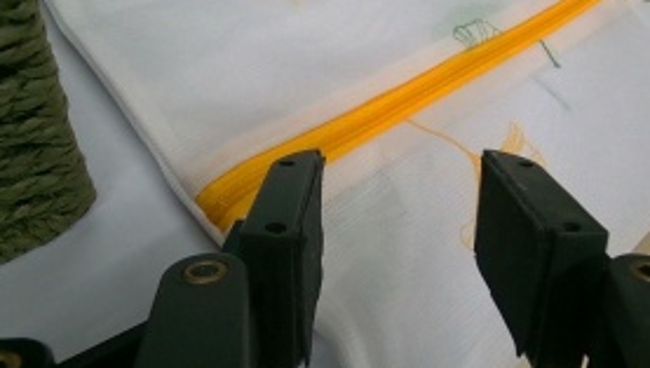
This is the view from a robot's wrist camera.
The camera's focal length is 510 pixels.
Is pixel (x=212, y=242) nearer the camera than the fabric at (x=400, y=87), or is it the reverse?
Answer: pixel (x=212, y=242)
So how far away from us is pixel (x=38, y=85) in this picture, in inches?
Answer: 3.6
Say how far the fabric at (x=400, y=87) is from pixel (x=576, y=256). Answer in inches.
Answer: 4.5
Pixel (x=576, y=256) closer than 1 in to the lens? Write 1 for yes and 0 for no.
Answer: 0
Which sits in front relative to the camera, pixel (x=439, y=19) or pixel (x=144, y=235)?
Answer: pixel (x=144, y=235)
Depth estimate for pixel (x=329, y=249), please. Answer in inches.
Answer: 5.6
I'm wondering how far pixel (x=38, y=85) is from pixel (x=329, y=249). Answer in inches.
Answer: 3.2
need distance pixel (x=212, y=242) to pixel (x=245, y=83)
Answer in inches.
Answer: 2.2
